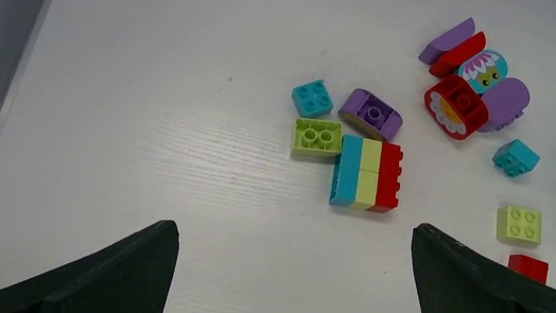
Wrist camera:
Q: Copying the photo's arrangement of the yellow-green brick at (519, 224) and the small teal brick at (312, 100) onto a shelf, which side would the small teal brick at (312, 100) occupy, right or left?
A: left
Q: If the image were flipped top to bottom before planning, on which side, left or right, would the yellow-green brick at (519, 224) appear?
A: right
Q: When adding a border on one side to centre the purple brick at (364, 110), which side is left without a border, right or left?
A: left
Q: After a quarter turn to the right, which edge would the purple brick at (364, 110) be closer to, the top or bottom?
A: bottom
Q: If the photo were flipped upside down, which of the small teal brick at (312, 100) or the yellow-green brick at (519, 224) would end up nearer the top edge?
A: the yellow-green brick
